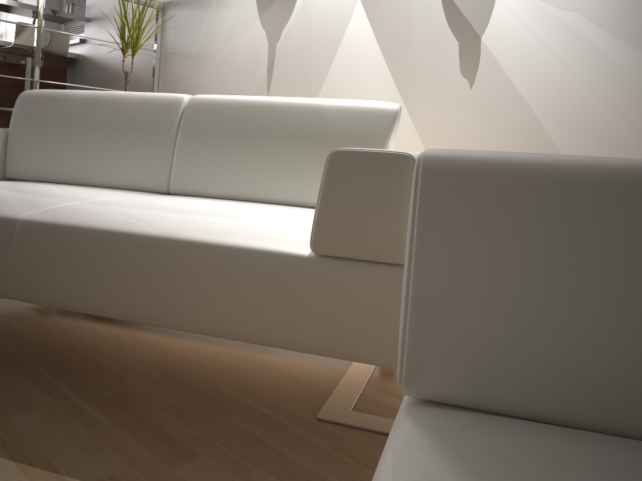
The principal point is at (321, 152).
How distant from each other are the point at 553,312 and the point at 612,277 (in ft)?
0.16

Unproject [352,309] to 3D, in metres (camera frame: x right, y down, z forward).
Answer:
(0.06, 0.29, 1.00)

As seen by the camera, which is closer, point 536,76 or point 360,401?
point 360,401

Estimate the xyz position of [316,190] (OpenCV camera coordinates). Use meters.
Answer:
(-0.01, 0.11, 1.65)

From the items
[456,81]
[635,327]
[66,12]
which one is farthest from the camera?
[66,12]

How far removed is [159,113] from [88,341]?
2.47ft

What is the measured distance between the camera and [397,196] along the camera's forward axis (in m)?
0.97

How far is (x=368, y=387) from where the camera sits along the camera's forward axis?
4.40ft

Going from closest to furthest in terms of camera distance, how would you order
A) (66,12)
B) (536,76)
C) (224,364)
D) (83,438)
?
(83,438)
(224,364)
(536,76)
(66,12)

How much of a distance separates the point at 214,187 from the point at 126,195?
27cm

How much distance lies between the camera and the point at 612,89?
71.7 inches

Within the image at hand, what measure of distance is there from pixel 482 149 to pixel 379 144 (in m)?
0.66

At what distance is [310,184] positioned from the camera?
65.4 inches

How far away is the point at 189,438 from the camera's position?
106cm

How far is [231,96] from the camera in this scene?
186cm

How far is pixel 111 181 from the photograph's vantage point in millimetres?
1867

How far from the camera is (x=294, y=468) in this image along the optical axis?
38.6 inches

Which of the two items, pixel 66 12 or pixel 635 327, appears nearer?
pixel 635 327

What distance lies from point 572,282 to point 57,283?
1104mm

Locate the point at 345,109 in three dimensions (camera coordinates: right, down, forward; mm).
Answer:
(77, -135, 1705)

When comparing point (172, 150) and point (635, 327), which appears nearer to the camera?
point (635, 327)

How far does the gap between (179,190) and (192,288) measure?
2.45 feet

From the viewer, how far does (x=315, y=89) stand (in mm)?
2724
